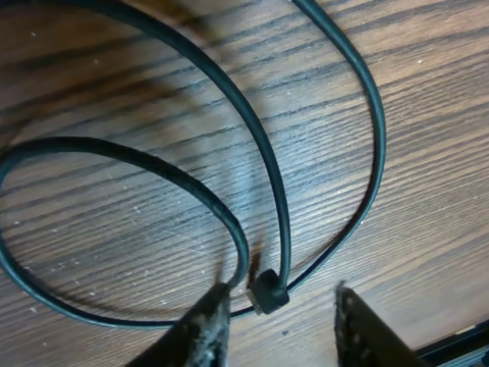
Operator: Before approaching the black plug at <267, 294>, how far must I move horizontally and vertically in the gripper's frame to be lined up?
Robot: 8 millimetres to the left, 29 millimetres down
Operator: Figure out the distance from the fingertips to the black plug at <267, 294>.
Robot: About 44 millimetres
